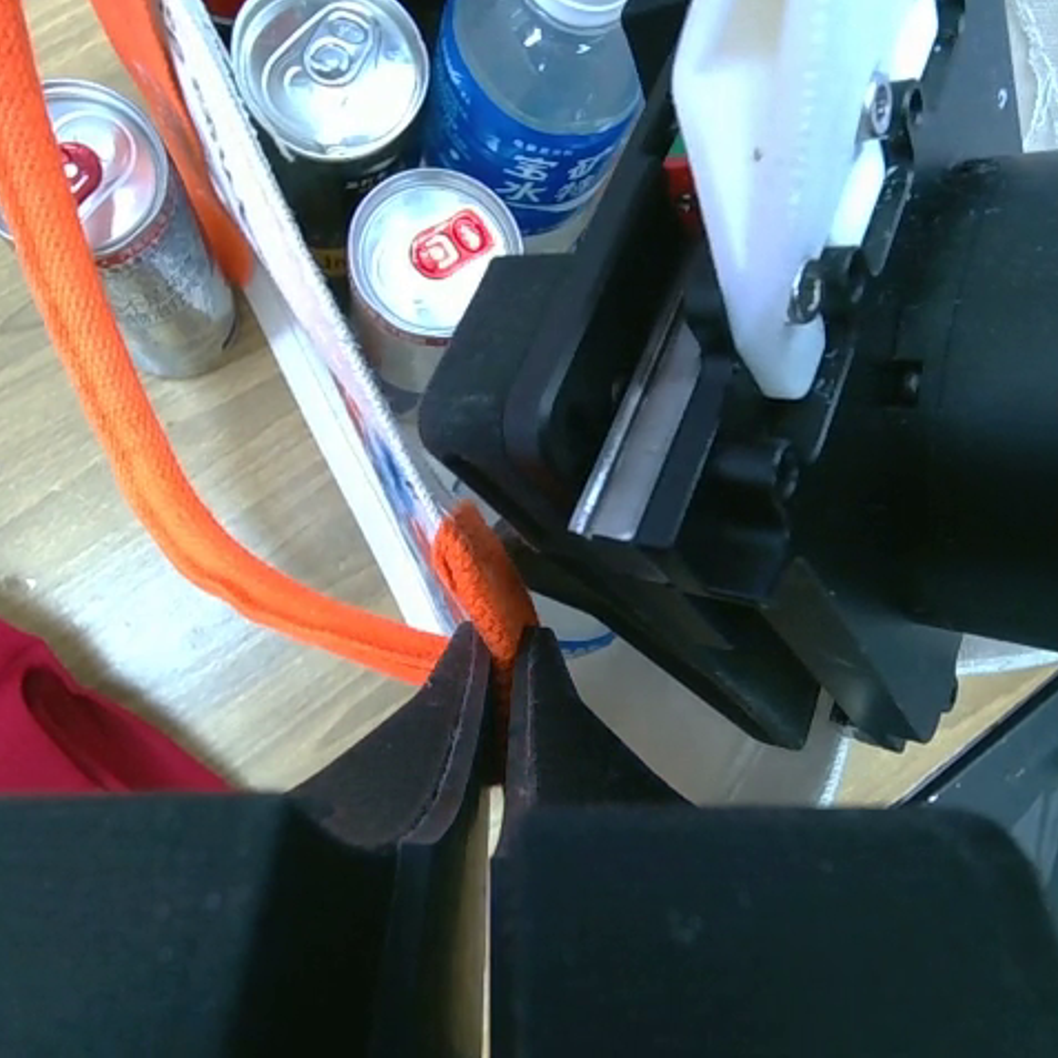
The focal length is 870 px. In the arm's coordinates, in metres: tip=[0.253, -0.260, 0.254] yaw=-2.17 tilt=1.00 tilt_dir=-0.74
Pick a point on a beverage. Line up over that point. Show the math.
Beverage: pixel (331, 65)
Going straight down, the gripper lands at: (421, 637)
Offset right in the picture ≈ -0.037 m
Offset up in the picture ≈ 0.159 m
Picture right, in the arm's axes = (cos(yaw), sin(yaw)) = (cos(-2.17), sin(-2.17)) = (-0.564, -0.826)
Picture up, in the arm's axes = (-sin(yaw), cos(yaw)) = (0.826, -0.564)
Move = offset right × picture right + offset up × picture up = -0.037 × (-0.564, -0.826) + 0.159 × (0.826, -0.564) = (0.152, -0.059) m
New position = tip + move = (0.253, -0.260) + (0.152, -0.059) = (0.405, -0.319) m
Distance to move = √(0.152² + (-0.059)²) = 0.163 m
Lined up before moving (within 0.02 m)? 0.163 ≥ 0.02, so no
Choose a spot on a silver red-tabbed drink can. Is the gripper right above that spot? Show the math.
Silver red-tabbed drink can: pixel (174, 304)
Going straight down, the gripper lands at: (421, 637)
Offset right in the picture ≈ -0.089 m
Offset up in the picture ≈ 0.110 m
Picture right, in the arm's axes = (cos(yaw), sin(yaw)) = (cos(-2.17), sin(-2.17)) = (-0.564, -0.826)
Picture up, in the arm's axes = (-sin(yaw), cos(yaw)) = (0.826, -0.564)
Move = offset right × picture right + offset up × picture up = -0.089 × (-0.564, -0.826) + 0.110 × (0.826, -0.564) = (0.141, 0.011) m
New position = tip + move = (0.253, -0.260) + (0.141, 0.011) = (0.394, -0.249) m
Distance to move = √(0.141² + 0.011²) = 0.141 m
Lined up (within 0.02 m)? 0.141 ≥ 0.02, so no
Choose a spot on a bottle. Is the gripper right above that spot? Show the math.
Bottle: pixel (537, 98)
Going straight down, the gripper lands at: (421, 637)
Offset right in the picture ≈ 0.018 m
Offset up in the picture ≈ 0.144 m
Picture right, in the arm's axes = (cos(yaw), sin(yaw)) = (cos(-2.17), sin(-2.17)) = (-0.564, -0.826)
Picture up, in the arm's axes = (-sin(yaw), cos(yaw)) = (0.826, -0.564)
Move = offset right × picture right + offset up × picture up = 0.018 × (-0.564, -0.826) + 0.144 × (0.826, -0.564) = (0.109, -0.096) m
New position = tip + move = (0.253, -0.260) + (0.109, -0.096) = (0.362, -0.356) m
Distance to move = √(0.109² + (-0.096)²) = 0.145 m
Lined up (within 0.02 m)? 0.145 ≥ 0.02, so no
